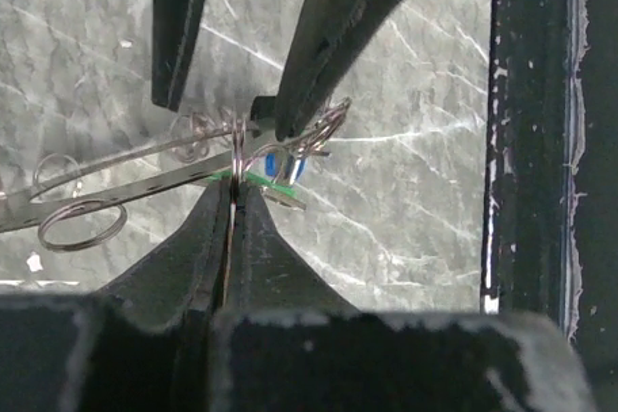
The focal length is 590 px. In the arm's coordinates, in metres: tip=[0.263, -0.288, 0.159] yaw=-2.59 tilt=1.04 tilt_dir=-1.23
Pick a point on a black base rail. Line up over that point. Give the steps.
Black base rail: pixel (530, 94)
Spot straight below the gripper: (152, 192)
Error right in the picture ≈ 0.242 m
Error up in the picture ≈ 0.066 m
Picture right, in the arm's axes = (cos(yaw), sin(yaw)) = (cos(-2.59), sin(-2.59)) = (-0.852, -0.524)
Picture up, in the arm's axes = (-sin(yaw), cos(yaw)) = (0.524, -0.852)
Move = error right × picture right + error up × picture up = 0.242 × (-0.852, -0.524) + 0.066 × (0.524, -0.852) = (-0.172, -0.183) m
Goal = tip + move = (0.263, -0.288) + (-0.172, -0.183) = (0.091, -0.471) m
Distance to move = √((-0.172)² + (-0.183)²) = 0.251 m
Lined up already (within 0.02 m)? 0.251 ≥ 0.02, so no
